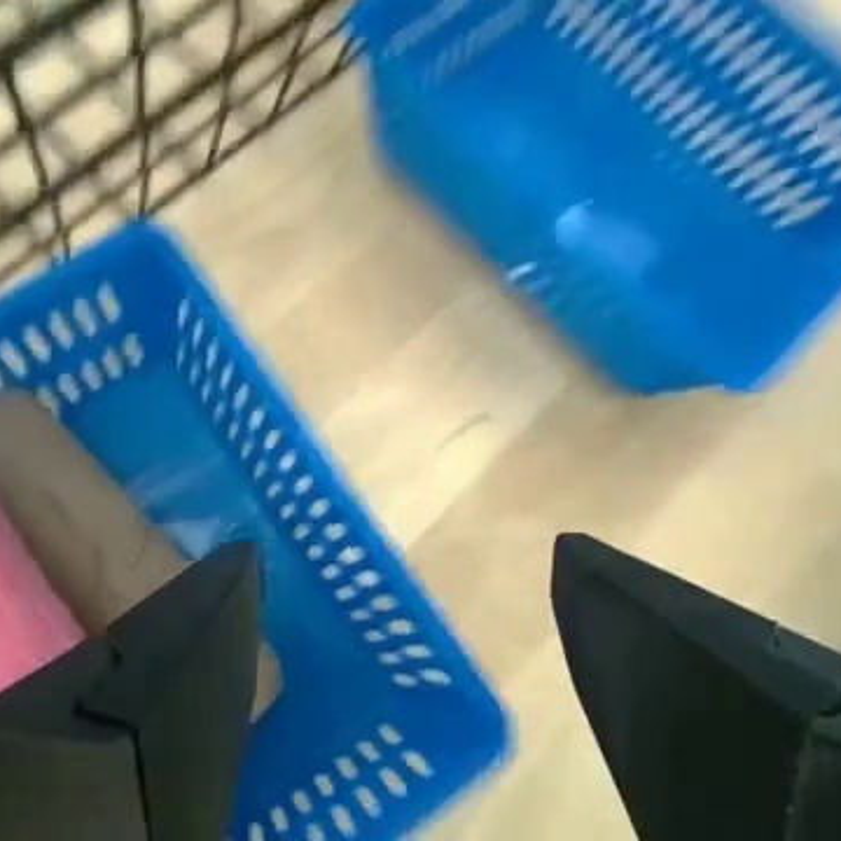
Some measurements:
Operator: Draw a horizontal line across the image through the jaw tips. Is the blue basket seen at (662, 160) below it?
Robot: No.
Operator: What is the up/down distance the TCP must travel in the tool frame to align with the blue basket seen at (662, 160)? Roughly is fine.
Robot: Up by 54 millimeters.
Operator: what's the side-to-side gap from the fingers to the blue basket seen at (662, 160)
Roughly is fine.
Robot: Right by 104 millimeters.
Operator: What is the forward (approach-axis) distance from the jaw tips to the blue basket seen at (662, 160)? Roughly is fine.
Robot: 188 millimeters.
